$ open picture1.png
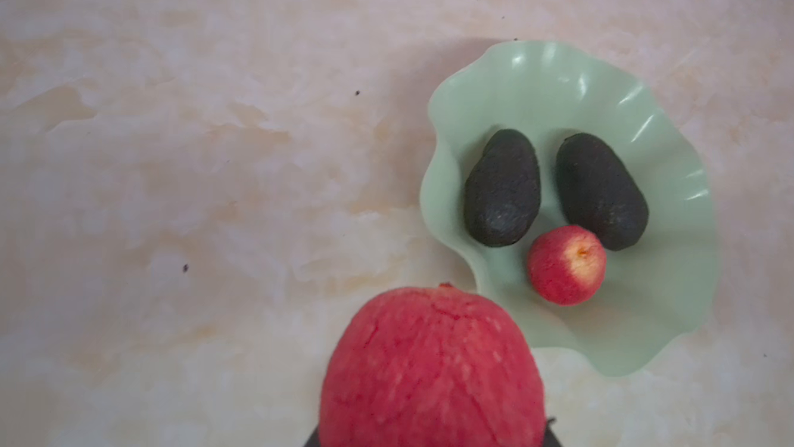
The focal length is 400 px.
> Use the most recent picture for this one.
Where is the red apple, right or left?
right
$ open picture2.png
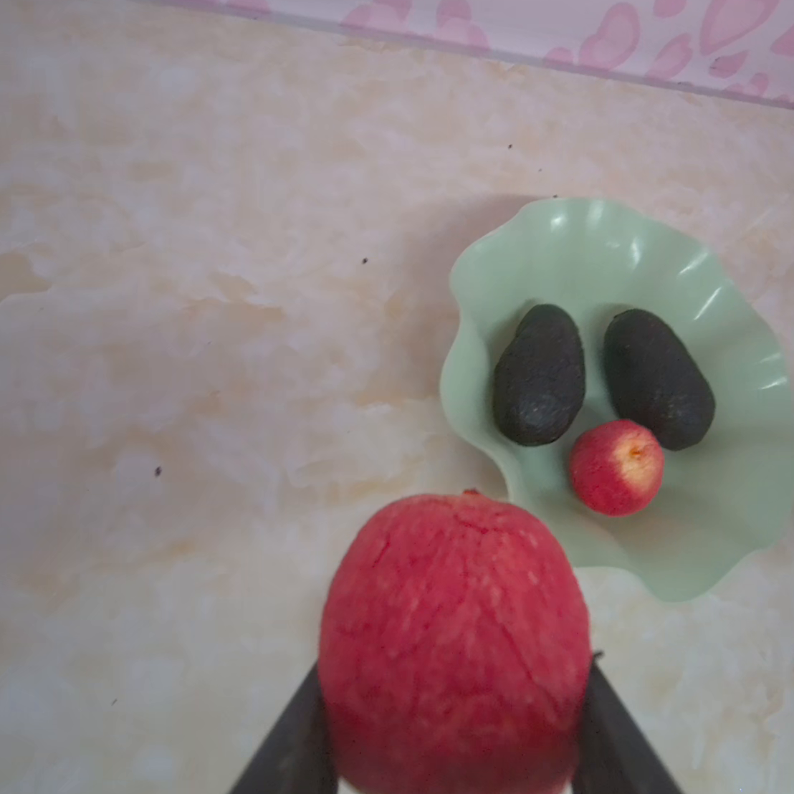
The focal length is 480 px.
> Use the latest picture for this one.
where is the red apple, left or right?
right
